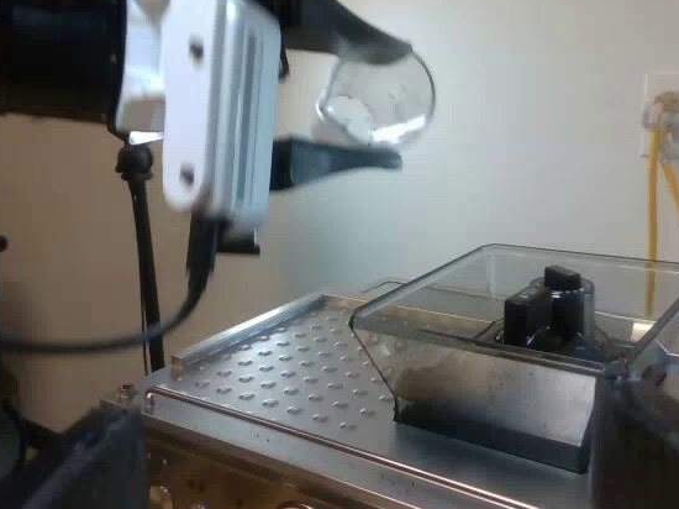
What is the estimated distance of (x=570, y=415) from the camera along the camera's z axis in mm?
307

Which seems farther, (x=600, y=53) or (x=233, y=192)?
(x=600, y=53)

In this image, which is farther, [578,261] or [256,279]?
[256,279]

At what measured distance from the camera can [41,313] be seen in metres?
2.236

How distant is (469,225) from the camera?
1303 mm

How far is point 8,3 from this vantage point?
308 millimetres

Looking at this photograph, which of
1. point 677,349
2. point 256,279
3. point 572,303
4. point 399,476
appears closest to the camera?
point 399,476

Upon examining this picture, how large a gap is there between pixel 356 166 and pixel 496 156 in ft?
3.032

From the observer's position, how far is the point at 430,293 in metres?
0.419

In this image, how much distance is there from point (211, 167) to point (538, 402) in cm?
16.4

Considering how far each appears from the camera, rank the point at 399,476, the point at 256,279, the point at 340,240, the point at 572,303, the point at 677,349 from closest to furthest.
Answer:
the point at 399,476
the point at 572,303
the point at 677,349
the point at 340,240
the point at 256,279

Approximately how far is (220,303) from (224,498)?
137.8 centimetres

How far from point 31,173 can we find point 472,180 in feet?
4.446

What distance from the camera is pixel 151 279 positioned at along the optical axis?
1381mm

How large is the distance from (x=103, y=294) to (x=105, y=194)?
0.913ft

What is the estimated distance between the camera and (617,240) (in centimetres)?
114.9

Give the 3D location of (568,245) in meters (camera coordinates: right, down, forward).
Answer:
(0.365, -0.015, 1.197)

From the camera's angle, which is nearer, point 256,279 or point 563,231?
point 563,231

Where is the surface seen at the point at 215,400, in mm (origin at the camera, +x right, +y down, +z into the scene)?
(-66, 78, 400)

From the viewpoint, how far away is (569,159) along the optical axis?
3.884 feet

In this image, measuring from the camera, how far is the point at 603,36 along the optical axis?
113.2 cm

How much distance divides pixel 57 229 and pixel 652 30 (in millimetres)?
1595

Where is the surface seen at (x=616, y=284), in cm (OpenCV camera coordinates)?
(15.9, 1.7, 42.9)
